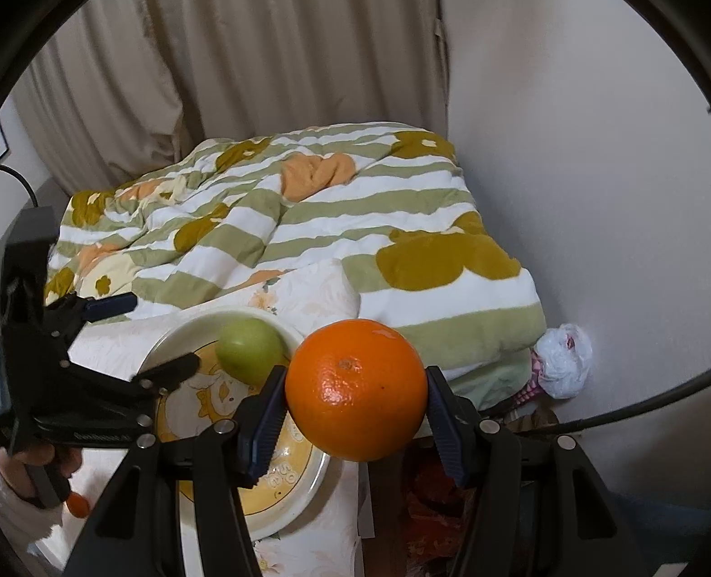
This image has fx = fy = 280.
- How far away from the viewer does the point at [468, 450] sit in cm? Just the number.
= 6.3
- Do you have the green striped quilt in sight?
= Yes.
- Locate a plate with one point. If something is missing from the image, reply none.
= [172, 336]
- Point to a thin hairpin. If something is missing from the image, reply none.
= none
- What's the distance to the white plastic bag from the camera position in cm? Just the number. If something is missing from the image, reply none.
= 43.9
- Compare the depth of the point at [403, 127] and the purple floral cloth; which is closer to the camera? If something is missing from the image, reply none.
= none
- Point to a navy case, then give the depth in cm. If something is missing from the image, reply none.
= none
